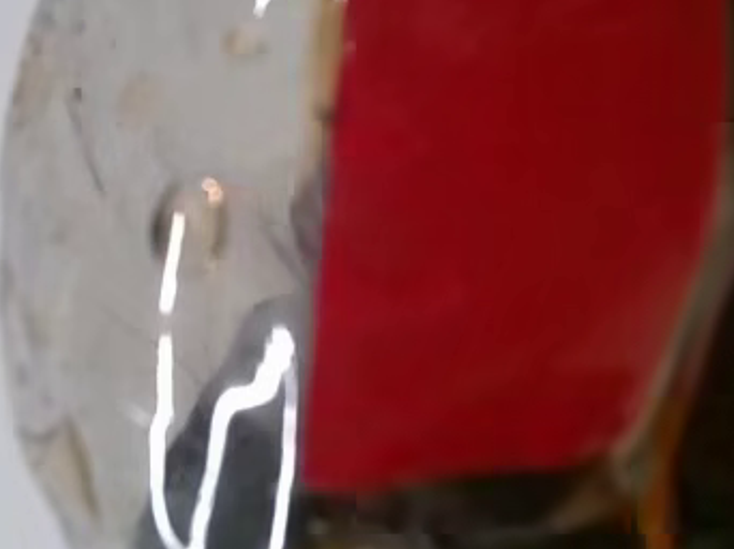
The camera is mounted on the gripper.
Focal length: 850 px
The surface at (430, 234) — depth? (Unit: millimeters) 154 millimeters.
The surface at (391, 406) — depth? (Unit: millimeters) 140 millimeters.
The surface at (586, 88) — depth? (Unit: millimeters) 156 millimeters.
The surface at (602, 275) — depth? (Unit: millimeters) 152 millimeters.
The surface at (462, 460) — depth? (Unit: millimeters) 131 millimeters.
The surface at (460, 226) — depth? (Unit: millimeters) 153 millimeters.
